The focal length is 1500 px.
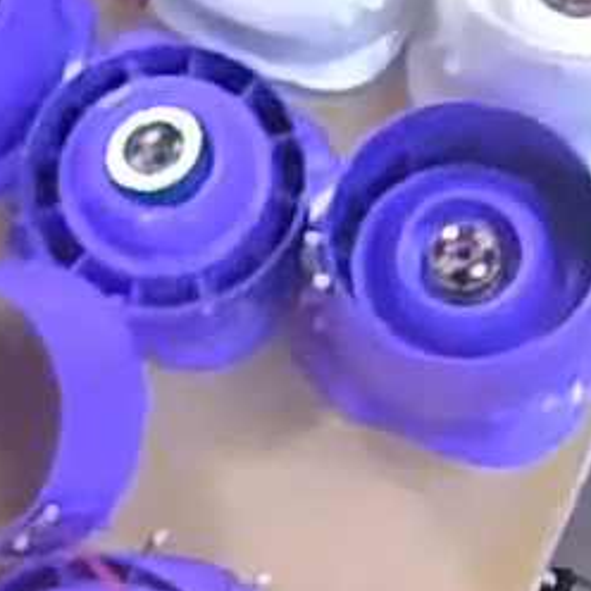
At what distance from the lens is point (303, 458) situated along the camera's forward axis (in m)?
0.687

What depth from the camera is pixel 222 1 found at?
694 millimetres

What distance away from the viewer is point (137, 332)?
64.1cm

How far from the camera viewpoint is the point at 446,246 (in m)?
0.629

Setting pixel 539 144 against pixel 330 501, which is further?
pixel 330 501

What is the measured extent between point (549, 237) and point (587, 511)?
586 mm

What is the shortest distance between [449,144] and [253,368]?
5.57 inches

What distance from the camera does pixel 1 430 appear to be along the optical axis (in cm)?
71.8

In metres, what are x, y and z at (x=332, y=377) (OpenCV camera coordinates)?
(0.016, 0.036, 0.654)

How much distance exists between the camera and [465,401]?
24.97 inches

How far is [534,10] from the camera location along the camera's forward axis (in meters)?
0.664

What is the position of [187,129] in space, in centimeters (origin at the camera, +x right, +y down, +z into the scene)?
(-4.7, -7.1, 64.5)

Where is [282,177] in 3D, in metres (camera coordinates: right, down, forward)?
(-0.006, -0.053, 0.669)

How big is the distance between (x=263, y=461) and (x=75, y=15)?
23.5cm

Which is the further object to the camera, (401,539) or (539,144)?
(401,539)

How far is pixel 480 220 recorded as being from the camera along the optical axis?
62.6 cm

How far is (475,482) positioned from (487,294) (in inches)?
3.76

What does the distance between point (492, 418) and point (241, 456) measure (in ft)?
0.395

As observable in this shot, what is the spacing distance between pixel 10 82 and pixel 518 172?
0.238m

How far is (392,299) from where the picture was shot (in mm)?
634
